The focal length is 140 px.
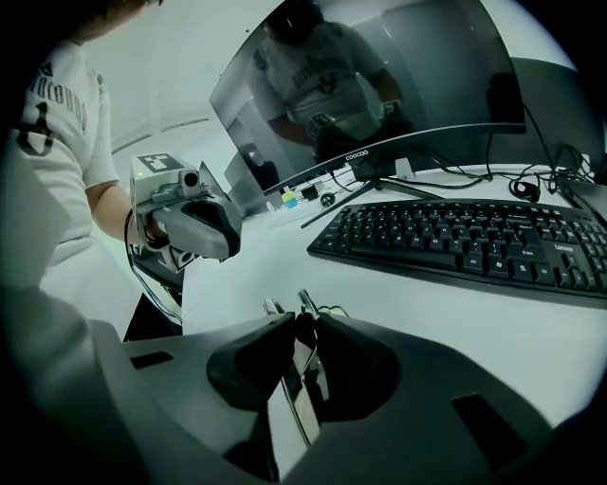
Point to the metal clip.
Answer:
(306,306)

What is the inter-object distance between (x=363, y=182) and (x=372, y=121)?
9.65 inches

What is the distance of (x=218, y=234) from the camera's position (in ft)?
0.38

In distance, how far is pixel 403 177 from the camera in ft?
1.03

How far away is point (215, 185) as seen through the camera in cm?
73.2

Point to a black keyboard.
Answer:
(474, 247)

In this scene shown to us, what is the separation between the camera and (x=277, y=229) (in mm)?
451

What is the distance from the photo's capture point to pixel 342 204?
0.34 metres

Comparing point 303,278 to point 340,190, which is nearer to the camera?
point 303,278

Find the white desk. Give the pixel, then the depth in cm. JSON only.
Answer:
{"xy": [248, 276], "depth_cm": 28.8}

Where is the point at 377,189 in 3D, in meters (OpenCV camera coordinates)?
(0.175, -0.131, 0.317)

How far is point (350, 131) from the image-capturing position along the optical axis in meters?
0.21

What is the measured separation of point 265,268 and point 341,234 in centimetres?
16.7

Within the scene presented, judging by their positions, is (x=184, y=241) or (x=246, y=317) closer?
(x=184, y=241)

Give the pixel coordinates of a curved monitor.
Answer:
(379, 86)

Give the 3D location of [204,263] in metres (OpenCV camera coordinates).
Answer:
(-0.472, 0.096, 0.584)

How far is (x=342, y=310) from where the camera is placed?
134 millimetres

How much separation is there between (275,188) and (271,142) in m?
0.13

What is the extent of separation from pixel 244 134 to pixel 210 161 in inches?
138.13

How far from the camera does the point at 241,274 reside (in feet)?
1.02
